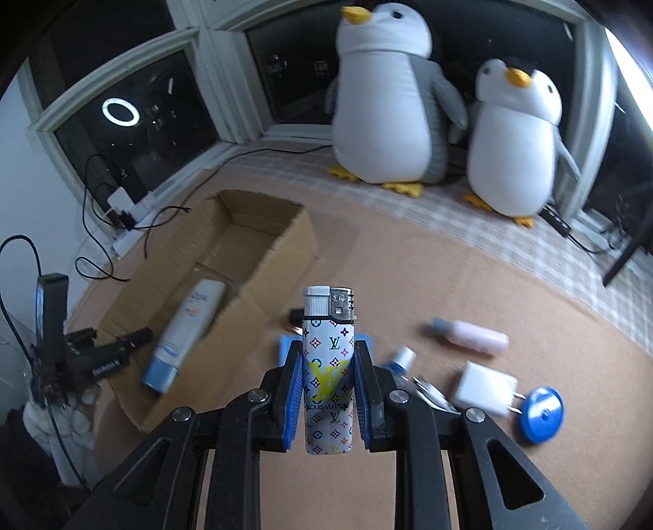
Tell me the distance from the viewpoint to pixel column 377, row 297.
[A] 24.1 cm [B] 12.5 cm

[A]

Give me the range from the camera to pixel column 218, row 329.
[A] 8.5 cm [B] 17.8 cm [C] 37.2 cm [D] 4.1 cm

[B]

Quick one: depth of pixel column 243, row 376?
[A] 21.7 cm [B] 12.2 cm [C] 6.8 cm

[A]

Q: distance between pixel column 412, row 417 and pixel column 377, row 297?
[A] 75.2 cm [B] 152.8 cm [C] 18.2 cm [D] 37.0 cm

[C]

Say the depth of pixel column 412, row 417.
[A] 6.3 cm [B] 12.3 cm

[A]

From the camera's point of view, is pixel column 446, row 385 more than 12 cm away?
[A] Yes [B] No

[A]

